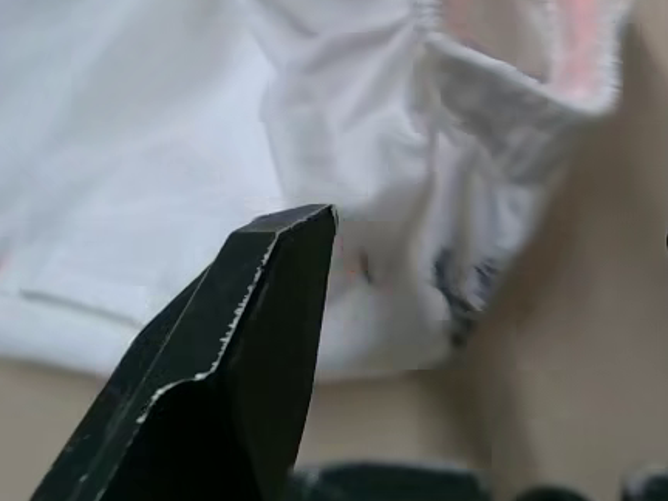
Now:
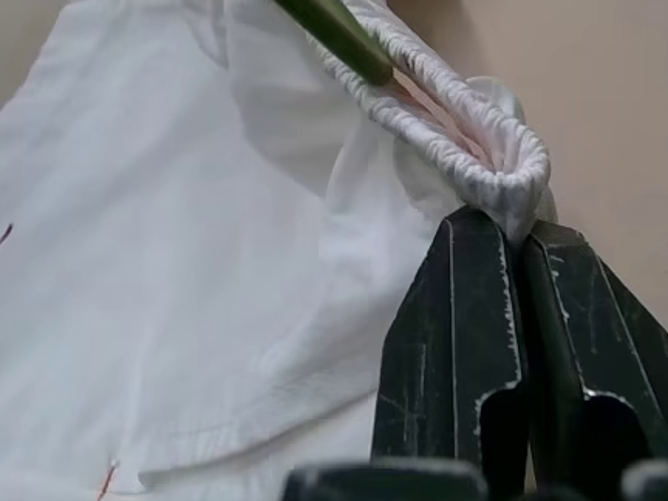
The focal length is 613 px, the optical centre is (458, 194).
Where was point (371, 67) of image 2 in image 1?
moved
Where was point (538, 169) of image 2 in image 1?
moved
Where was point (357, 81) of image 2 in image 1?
moved
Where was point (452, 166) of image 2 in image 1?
moved
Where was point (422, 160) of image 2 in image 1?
moved
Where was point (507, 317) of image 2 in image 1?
on the gripper
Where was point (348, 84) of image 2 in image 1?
moved
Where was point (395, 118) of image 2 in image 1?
moved
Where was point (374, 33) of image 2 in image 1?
moved
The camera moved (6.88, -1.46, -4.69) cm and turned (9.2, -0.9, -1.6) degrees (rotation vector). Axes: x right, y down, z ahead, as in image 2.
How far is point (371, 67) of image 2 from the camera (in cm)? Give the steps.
Match in image 1: it moved, so can't triangulate
Depth ≈ 9.7 cm
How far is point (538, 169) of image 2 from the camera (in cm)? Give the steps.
Match in image 1: it moved, so can't triangulate
Depth ≈ 8.0 cm
